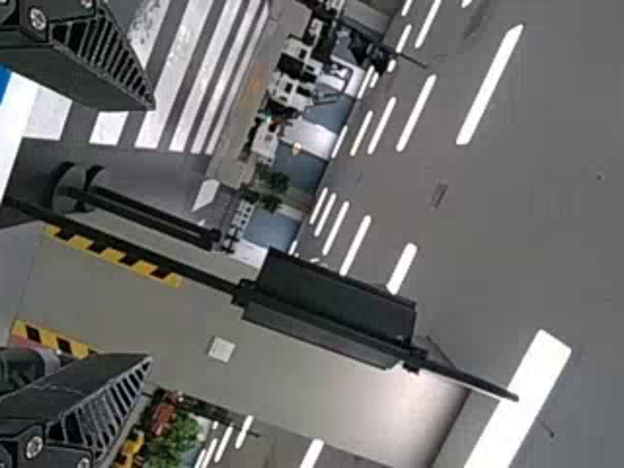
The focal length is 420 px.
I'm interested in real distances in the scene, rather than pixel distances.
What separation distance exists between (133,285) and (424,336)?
7.448 feet

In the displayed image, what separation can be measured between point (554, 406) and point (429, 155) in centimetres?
347.5

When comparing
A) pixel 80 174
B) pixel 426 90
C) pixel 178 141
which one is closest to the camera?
pixel 80 174

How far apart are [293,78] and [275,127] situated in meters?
1.05

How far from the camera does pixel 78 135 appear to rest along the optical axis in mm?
2231

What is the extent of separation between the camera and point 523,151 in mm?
3101

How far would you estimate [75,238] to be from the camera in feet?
7.55

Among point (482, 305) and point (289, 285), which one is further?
point (482, 305)

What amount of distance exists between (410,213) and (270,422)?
3018mm

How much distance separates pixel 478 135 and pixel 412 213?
3.880 ft

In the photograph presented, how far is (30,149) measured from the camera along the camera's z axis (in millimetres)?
1853

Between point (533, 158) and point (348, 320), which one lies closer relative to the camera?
point (348, 320)

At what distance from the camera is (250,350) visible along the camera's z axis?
97.07 inches

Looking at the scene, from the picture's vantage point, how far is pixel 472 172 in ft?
12.32

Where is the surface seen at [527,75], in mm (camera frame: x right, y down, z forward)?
(1801, -1332, 3510)

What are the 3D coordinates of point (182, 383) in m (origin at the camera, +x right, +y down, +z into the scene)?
(-0.759, 0.874, 2.461)

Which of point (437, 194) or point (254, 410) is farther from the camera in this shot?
point (437, 194)

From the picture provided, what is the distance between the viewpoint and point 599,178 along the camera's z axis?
2.28 metres

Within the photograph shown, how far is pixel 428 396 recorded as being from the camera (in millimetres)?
2609

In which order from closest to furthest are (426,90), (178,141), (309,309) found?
1. (309,309)
2. (178,141)
3. (426,90)

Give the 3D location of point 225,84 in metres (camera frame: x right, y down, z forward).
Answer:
(-1.058, -1.823, 5.117)

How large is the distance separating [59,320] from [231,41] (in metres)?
3.39

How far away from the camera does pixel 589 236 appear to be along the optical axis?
7.188 feet
